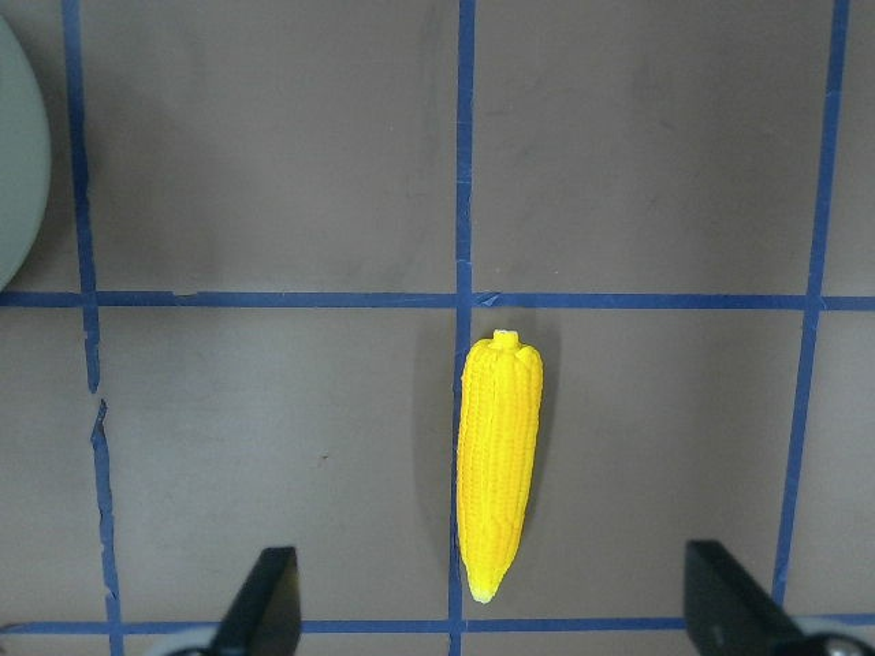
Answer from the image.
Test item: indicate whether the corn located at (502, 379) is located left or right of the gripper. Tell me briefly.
Confirmed: right.

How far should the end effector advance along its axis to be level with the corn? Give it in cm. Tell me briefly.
About 22.3 cm, forward only.

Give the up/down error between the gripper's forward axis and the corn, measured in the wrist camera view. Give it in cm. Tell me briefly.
About 0.5 cm up.

